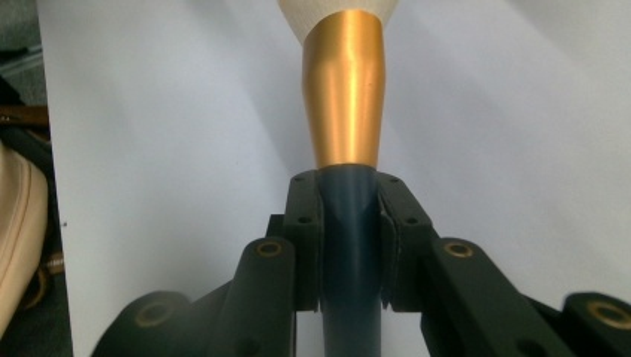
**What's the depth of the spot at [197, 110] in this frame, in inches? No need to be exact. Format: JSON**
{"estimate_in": 7}

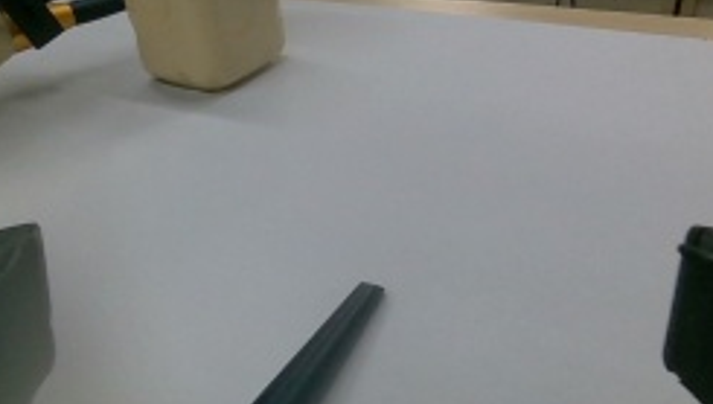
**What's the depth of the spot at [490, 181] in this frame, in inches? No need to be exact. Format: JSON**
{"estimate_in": 12}

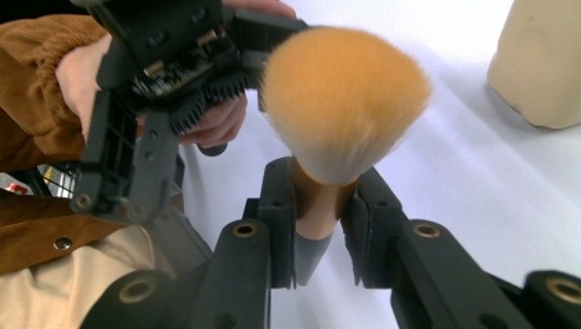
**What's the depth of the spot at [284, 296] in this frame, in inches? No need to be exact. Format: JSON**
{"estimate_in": 9}

